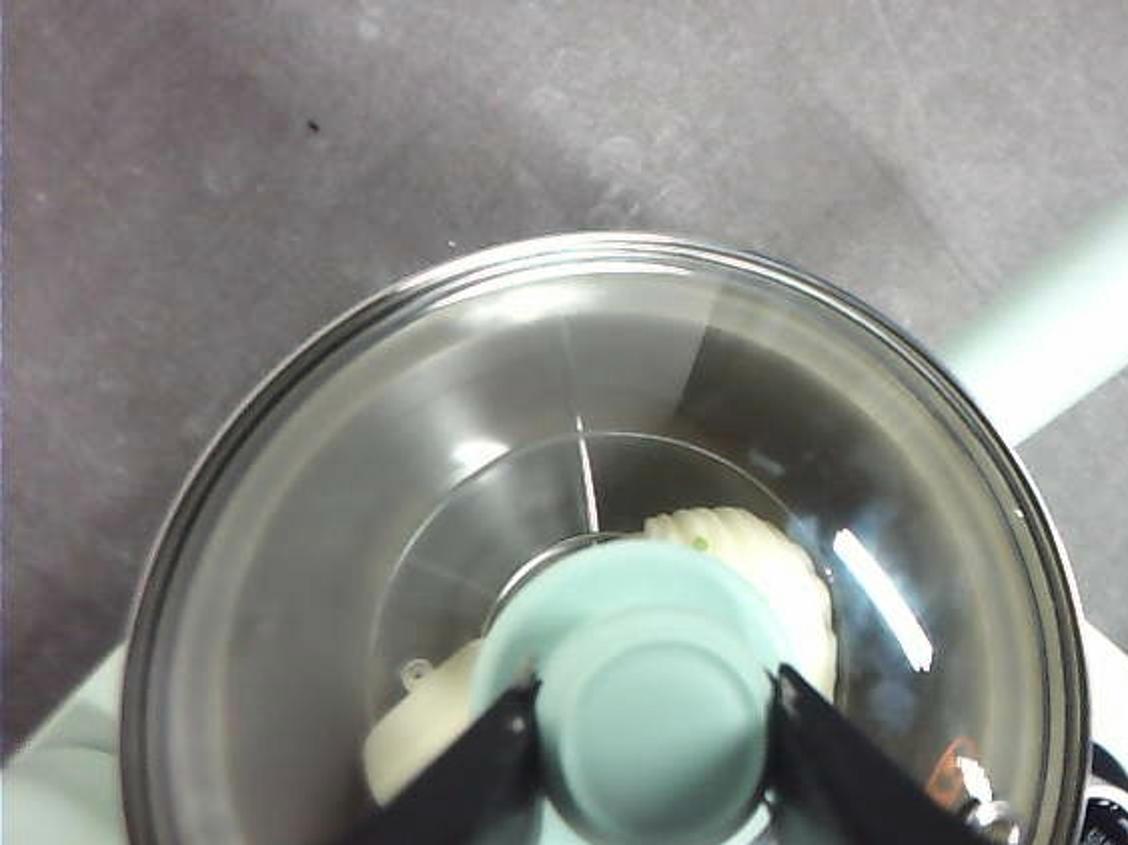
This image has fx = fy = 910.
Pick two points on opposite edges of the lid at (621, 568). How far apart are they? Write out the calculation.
Actual size ≈ 15.4 cm
Endpoints: (139, 607), (1051, 535)
Size in the image = sqrt((1051 - 139)^2 + (607 - 535)^2) = 915 px
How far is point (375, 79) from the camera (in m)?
0.304
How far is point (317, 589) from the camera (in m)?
0.176
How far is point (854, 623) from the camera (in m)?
0.178
